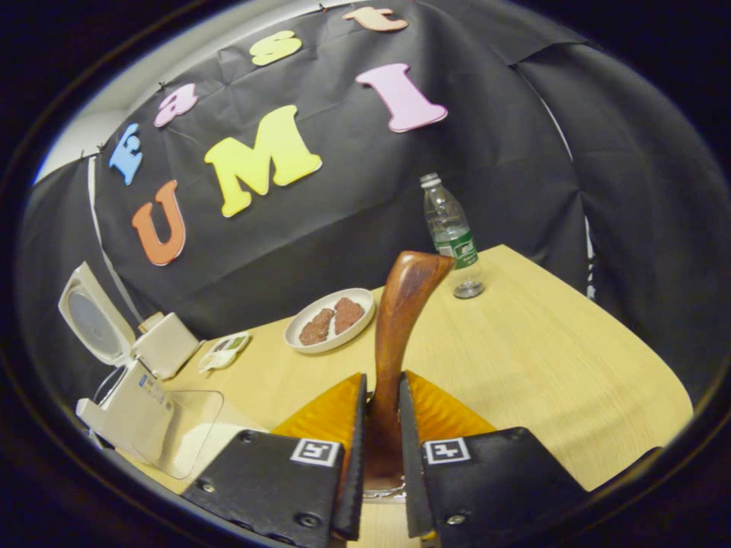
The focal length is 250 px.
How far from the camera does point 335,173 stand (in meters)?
0.60

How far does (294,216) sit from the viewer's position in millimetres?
642

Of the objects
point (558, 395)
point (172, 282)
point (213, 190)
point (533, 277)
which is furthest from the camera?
point (172, 282)

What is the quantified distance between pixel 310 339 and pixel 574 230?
82.8 centimetres

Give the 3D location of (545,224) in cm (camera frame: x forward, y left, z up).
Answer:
(58.0, -54.1, 17.3)

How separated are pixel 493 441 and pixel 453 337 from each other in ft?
0.83

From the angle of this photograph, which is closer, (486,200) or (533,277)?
(533,277)

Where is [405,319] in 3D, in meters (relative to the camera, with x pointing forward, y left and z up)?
(0.115, -0.019, -0.025)

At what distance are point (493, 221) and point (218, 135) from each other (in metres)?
0.91

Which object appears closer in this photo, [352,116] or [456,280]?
[456,280]

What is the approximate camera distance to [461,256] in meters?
0.34

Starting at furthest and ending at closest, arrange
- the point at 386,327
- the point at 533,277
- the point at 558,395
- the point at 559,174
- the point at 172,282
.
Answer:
the point at 172,282, the point at 559,174, the point at 533,277, the point at 558,395, the point at 386,327

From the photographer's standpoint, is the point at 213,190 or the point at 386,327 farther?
the point at 213,190

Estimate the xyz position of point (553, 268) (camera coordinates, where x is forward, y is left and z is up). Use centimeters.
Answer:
(61.9, -60.2, 2.4)

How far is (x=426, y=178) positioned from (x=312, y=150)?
1.361 ft

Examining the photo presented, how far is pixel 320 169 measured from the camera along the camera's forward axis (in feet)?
1.96

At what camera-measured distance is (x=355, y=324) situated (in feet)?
1.28

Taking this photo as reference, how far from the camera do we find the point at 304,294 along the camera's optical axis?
714 mm

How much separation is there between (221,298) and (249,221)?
31.5 centimetres

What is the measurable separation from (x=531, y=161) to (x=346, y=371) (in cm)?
75.5

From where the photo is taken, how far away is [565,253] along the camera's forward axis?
591 millimetres

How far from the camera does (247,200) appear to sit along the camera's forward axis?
2.094ft

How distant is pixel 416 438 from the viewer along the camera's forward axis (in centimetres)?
7.1
